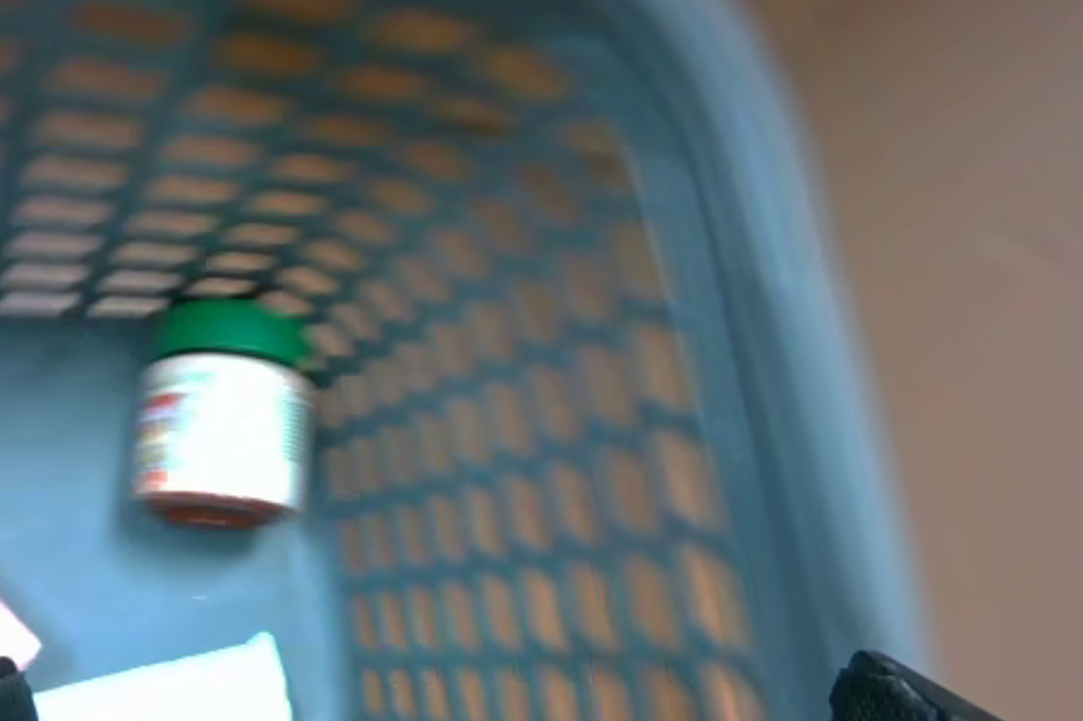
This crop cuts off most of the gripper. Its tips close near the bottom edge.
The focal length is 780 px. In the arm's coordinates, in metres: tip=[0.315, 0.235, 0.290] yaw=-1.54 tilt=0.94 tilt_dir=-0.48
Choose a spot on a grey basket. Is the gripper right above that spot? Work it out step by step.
Grey basket: at (583, 578)
Going straight down, the gripper lands at: (53, 688)
Error right in the image ≈ 0.132 m
Error up in the image ≈ 0.038 m
Image right, in the arm's axes = (cos(yaw), sin(yaw)) = (cos(-1.54), sin(-1.54)) = (0.031, -1.000)
Image up, in the arm's axes = (-sin(yaw), cos(yaw)) = (1.000, 0.031)
Move = error right × image right + error up × image up = 0.132 × (0.031, -1.000) + 0.038 × (1.000, 0.031) = (0.042, -0.131) m
New position = tip + move = (0.315, 0.235) + (0.042, -0.131) = (0.357, 0.104) m
Distance to move = √(0.042² + (-0.131)²) = 0.138 m
Lined up (within 0.02 m)? 0.138 ≥ 0.02, so no
